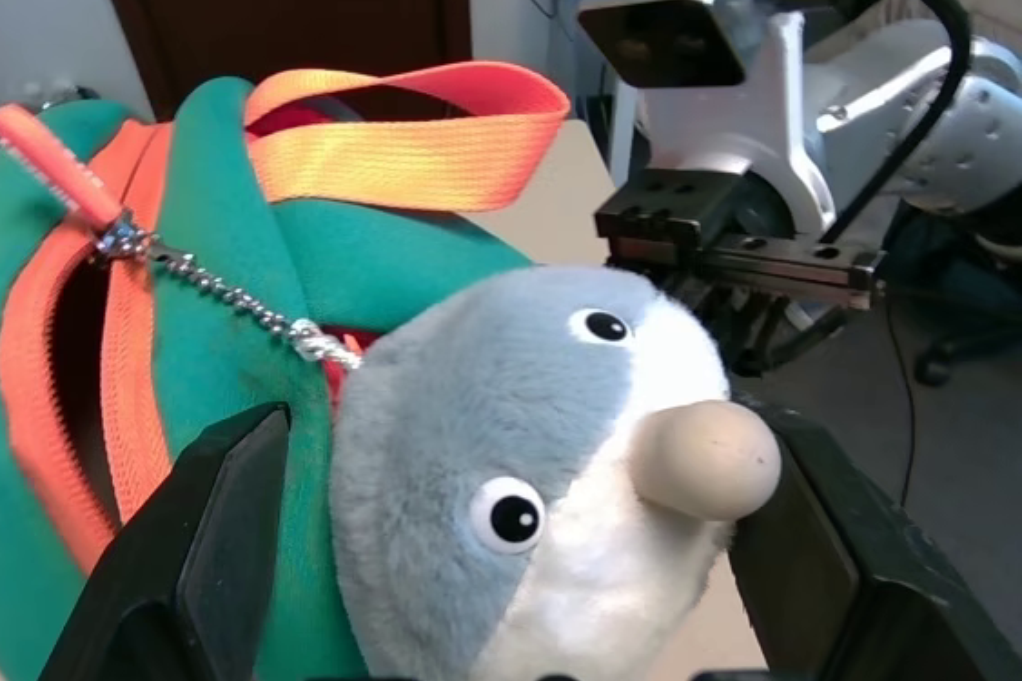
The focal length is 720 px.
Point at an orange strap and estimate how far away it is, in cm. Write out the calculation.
Pixel: (447, 164)
Edge pixels: (260, 137), (552, 137)
Apparent span = 552 − 260 = 292 px
Physical span ≈ 6.2 cm
Distance from the camera = focal length × physical span ÷ apparent span = 720 × 6.2 ÷ 292 = 15.3 cm
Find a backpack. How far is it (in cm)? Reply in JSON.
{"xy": [120, 336], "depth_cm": 13.4}
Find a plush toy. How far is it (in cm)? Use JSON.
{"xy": [547, 462], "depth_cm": 10.0}
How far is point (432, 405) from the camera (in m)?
0.113
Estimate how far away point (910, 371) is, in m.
1.500
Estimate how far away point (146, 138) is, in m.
0.200
